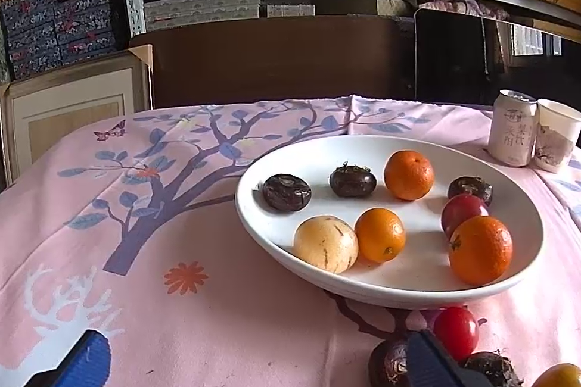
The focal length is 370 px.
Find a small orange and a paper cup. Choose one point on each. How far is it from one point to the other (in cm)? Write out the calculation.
Small orange: pixel (379, 229), depth ≈ 22.9 cm
Paper cup: pixel (558, 121), depth ≈ 32.2 cm
Gap in the image plane ≈ 32.1 cm
Depth gap = 32.2 − 22.9 = 9.3 cm
Total distance = √(gap in the image plane² + depth gap²) = √(32.1² + 9.3²) = 33.4 cm
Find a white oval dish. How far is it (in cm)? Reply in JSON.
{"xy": [419, 277], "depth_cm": 23.1}
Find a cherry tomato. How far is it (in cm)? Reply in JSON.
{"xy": [462, 208], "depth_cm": 23.8}
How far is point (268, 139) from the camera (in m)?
0.475
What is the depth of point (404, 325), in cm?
20.7
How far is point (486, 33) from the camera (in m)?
0.884
